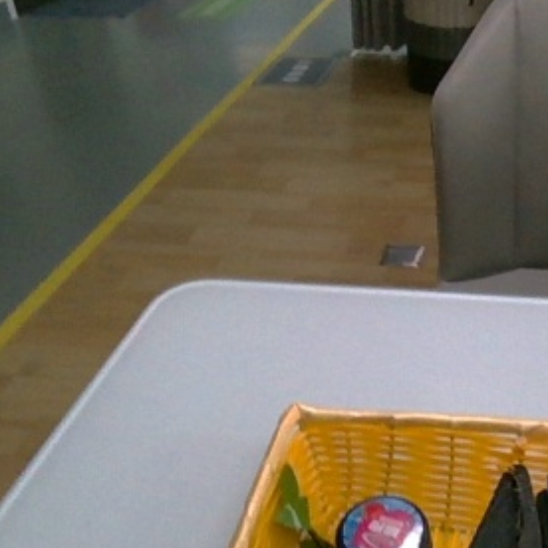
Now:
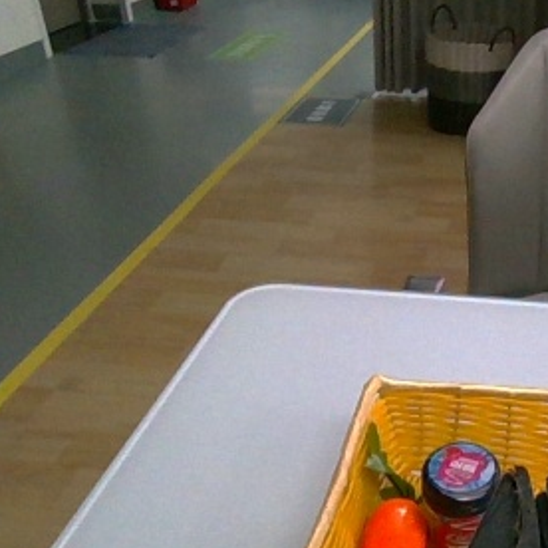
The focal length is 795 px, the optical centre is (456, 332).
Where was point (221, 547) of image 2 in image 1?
out of view
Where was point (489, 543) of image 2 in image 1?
on the gripper
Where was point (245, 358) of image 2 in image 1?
[167, 369]
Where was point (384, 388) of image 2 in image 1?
[304, 418]
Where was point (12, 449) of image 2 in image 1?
out of view
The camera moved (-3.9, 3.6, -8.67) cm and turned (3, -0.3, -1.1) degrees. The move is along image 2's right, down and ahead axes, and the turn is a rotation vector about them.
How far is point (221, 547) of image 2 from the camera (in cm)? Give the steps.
In image 1: out of view, so can't triangulate
Estimated depth ≈ 54.1 cm
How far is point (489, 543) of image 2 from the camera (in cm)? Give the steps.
In image 1: it moves with the camera, so can't triangulate
Estimated depth ≈ 8.3 cm
